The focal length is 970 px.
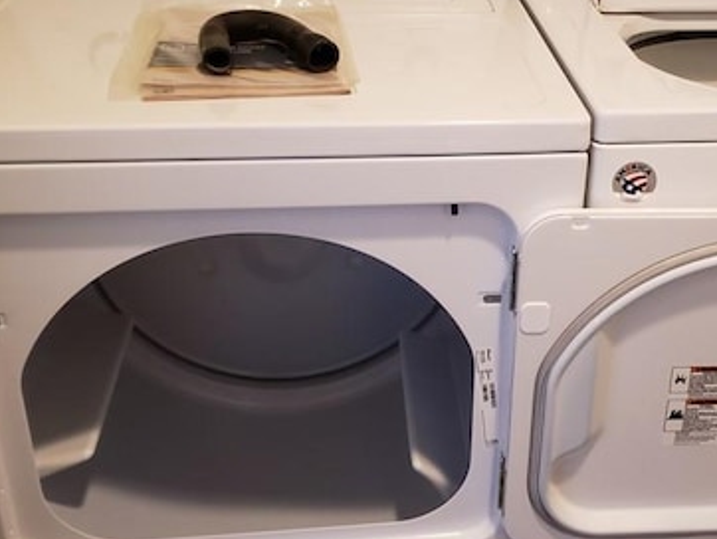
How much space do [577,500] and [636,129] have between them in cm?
46

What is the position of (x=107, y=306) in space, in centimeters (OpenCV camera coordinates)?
(-36, 5, 146)

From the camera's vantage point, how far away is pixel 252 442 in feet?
4.65

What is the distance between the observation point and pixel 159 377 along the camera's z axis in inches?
58.0

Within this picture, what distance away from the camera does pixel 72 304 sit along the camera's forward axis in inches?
55.8

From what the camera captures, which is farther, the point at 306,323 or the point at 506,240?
the point at 306,323

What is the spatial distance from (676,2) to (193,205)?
0.69 metres

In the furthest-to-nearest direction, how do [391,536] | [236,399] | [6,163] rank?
[236,399] > [391,536] > [6,163]

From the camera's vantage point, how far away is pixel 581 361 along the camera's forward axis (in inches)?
39.7

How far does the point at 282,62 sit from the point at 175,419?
62 centimetres

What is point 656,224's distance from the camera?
36.3 inches

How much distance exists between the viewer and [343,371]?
149cm

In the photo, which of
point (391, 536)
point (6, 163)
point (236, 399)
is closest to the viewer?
point (6, 163)

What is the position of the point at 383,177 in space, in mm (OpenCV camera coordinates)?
(24, -87, 915)

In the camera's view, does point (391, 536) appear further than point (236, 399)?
No

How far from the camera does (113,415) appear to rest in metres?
1.41

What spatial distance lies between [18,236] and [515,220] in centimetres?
48

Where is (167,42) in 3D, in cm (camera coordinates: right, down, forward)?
(-21, -25, 107)

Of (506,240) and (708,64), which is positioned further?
(708,64)

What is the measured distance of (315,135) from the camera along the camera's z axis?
2.94 feet

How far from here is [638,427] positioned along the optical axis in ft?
3.50

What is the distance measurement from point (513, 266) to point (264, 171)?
10.5 inches

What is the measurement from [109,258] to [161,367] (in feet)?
1.69
